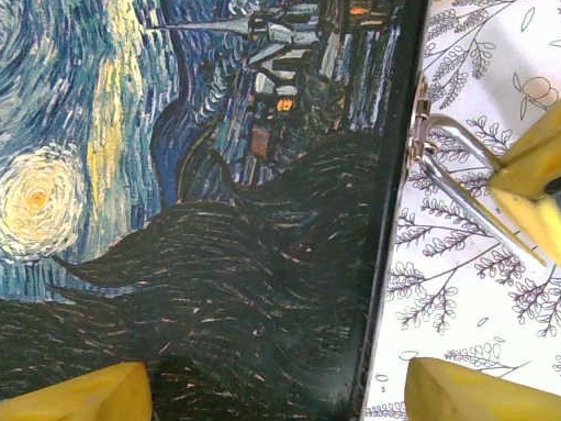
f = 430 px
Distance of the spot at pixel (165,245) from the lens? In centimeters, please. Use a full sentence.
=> The spot at pixel (165,245) sits 10.2 cm from the camera.
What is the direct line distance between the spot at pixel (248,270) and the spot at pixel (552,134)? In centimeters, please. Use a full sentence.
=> The spot at pixel (248,270) and the spot at pixel (552,134) sit about 9.0 cm from each other.
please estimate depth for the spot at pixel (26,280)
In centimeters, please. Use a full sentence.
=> From where the picture was taken, the spot at pixel (26,280) is about 10.7 cm away.
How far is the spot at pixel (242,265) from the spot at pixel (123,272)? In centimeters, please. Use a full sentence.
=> The vector from the spot at pixel (242,265) to the spot at pixel (123,272) has a length of 3.0 cm.
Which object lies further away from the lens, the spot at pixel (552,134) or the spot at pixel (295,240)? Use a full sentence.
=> Of the spot at pixel (552,134) and the spot at pixel (295,240), the one farther from the camera is the spot at pixel (552,134).
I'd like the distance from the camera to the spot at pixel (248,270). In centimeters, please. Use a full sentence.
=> The estimated depth of the spot at pixel (248,270) from the camera is 9.8 cm.
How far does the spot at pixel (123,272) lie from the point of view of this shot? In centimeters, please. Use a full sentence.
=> Looking through the camera, the spot at pixel (123,272) is about 10.3 cm away.
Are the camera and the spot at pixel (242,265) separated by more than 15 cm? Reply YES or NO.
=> NO.
